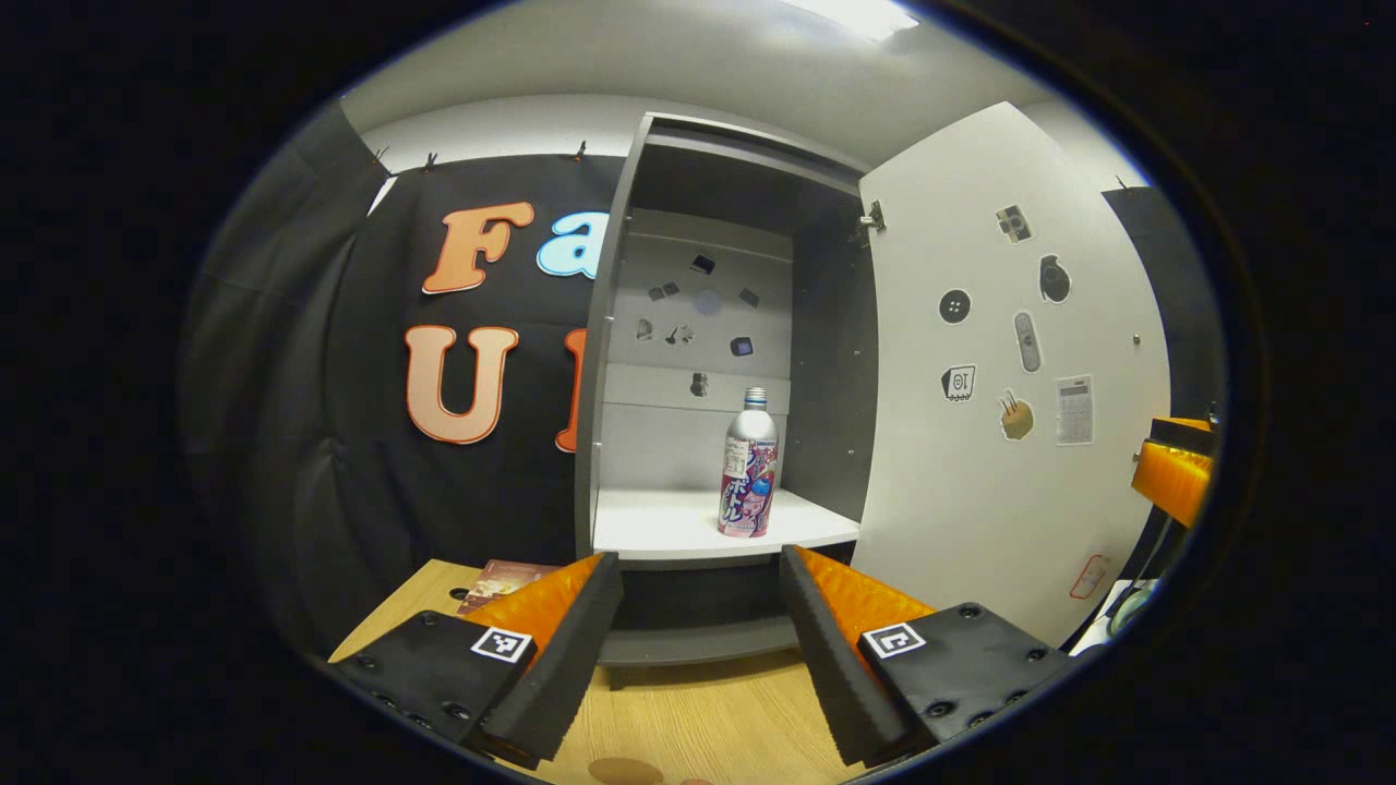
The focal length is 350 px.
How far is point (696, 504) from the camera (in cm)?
52.5
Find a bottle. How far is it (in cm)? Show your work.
Position in the image: (748, 467)
Endpoints: (724, 460), (777, 465)
Size in the image = √((777 - 724)² + (465 - 460)²) = 53 px
Physical size ≈ 6.4 cm
Distance = focal length × physical size / size in the image = 350 × 6.4 / 53 = 42.3 cm
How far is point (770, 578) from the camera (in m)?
0.586
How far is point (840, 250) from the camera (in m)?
0.518
